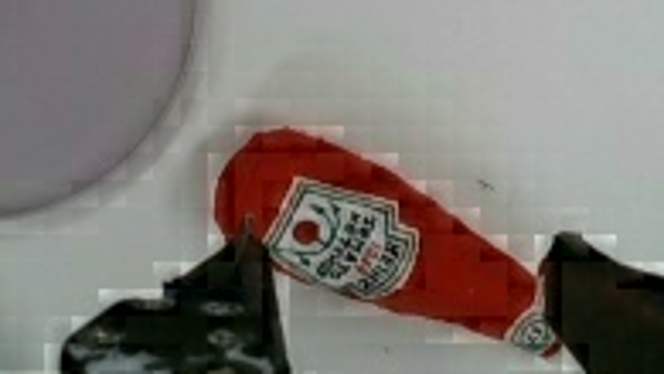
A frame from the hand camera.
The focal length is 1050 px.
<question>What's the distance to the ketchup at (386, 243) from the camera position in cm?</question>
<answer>52.2 cm.</answer>
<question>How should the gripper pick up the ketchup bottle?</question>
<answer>Close the jaws gently around the bottle and check that the hold is secure before lifting.</answer>
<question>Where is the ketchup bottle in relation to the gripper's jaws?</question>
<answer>Between the two jaws</answer>
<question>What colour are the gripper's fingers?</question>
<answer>The gripper's fingers are black.</answer>
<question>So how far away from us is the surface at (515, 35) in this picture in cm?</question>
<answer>54.2 cm.</answer>
